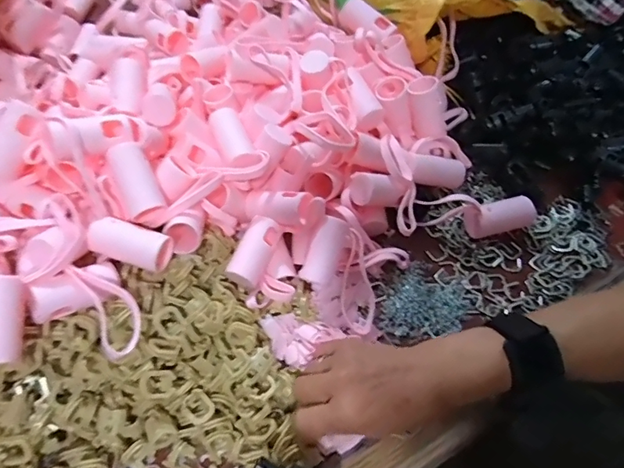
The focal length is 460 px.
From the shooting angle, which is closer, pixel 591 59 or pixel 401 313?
pixel 401 313

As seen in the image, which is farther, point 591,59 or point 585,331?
point 591,59

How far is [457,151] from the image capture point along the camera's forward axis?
19.79 inches

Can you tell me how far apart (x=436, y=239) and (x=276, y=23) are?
311 millimetres

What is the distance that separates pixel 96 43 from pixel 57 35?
4.6cm

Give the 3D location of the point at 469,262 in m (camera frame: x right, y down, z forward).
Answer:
(0.157, 0.028, 0.472)

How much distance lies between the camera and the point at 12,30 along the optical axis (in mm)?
571

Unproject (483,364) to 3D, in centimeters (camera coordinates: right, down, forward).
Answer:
(12.0, 9.1, 33.1)

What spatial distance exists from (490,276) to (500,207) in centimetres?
6.9

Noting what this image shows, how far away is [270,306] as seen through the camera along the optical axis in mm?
418

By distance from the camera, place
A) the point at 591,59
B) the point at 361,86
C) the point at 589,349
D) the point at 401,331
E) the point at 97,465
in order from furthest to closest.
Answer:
the point at 591,59, the point at 361,86, the point at 401,331, the point at 97,465, the point at 589,349

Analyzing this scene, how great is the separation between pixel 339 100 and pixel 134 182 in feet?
0.76

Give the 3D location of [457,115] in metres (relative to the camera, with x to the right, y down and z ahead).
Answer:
(0.160, -0.131, 0.522)

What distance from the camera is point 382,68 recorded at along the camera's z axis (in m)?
0.50

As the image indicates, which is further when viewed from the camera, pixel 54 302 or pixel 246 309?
pixel 246 309

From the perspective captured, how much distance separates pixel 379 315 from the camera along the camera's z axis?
1.449 feet

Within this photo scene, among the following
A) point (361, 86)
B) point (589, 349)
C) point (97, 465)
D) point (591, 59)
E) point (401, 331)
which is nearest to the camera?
point (589, 349)

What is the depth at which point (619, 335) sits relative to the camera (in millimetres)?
322

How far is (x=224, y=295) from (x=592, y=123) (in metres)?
0.43

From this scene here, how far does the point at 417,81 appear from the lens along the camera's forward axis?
1.627 ft

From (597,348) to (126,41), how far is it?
0.64 meters

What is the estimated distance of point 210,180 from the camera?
0.40 metres

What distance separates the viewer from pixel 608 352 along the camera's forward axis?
1.064 feet
